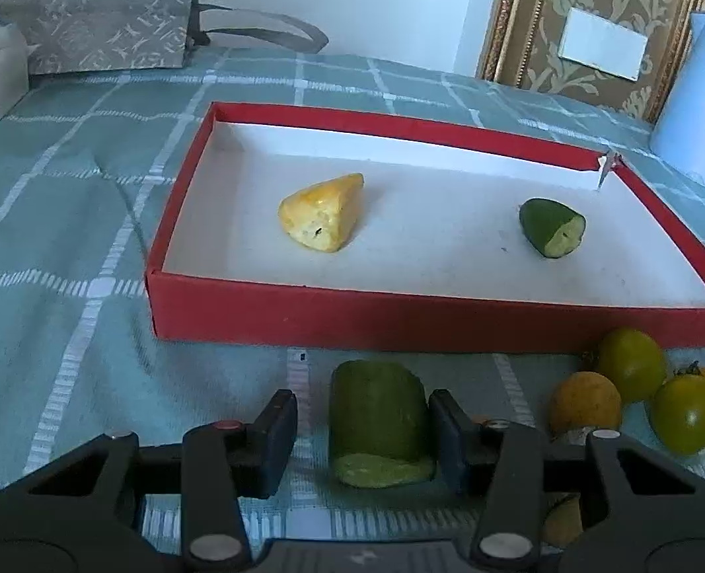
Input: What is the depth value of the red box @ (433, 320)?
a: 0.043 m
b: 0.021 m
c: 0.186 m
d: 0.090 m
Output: c
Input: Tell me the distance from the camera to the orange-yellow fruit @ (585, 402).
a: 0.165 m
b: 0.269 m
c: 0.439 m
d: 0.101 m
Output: a
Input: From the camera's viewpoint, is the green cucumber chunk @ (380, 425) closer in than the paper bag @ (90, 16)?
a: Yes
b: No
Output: a
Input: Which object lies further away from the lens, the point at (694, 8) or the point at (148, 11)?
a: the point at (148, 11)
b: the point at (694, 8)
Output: b
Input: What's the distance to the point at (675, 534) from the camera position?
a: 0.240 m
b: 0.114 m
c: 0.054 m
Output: c
